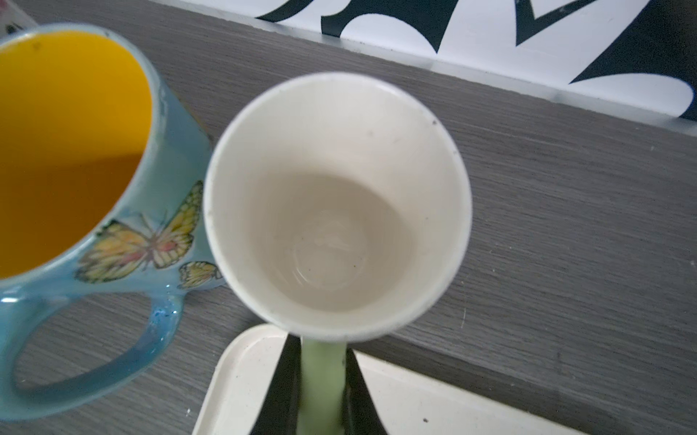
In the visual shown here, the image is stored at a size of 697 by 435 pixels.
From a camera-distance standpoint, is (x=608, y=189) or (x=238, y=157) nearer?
(x=238, y=157)

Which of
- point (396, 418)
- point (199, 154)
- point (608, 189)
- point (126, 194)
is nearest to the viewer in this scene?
point (126, 194)

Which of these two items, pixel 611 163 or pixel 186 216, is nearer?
pixel 186 216

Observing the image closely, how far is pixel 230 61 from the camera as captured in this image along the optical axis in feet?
0.748

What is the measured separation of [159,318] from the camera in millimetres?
145

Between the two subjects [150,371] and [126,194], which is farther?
[150,371]

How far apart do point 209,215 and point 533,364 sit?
0.688ft

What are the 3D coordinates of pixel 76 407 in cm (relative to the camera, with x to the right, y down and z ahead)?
(-16.9, 11.6, 16.1)

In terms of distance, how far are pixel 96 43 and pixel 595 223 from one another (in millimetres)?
303

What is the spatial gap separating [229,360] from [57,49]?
0.531 ft

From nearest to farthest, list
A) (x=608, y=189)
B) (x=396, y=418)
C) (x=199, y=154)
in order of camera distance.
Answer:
(x=199, y=154)
(x=396, y=418)
(x=608, y=189)

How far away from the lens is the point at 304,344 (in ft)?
0.253

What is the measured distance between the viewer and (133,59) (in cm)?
8.3

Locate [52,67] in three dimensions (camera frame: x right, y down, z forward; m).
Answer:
(-0.106, -0.054, 0.092)

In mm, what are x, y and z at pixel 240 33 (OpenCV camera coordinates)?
(-89, -168, 236)

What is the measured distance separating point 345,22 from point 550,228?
250 millimetres

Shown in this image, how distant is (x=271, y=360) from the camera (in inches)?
6.33

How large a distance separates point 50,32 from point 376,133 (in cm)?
12.0

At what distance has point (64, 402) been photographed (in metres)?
0.091

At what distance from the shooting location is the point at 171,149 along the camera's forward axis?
0.078m

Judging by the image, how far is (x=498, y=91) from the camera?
214 millimetres

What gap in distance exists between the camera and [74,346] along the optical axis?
17.0cm

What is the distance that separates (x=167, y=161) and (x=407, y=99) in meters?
0.078
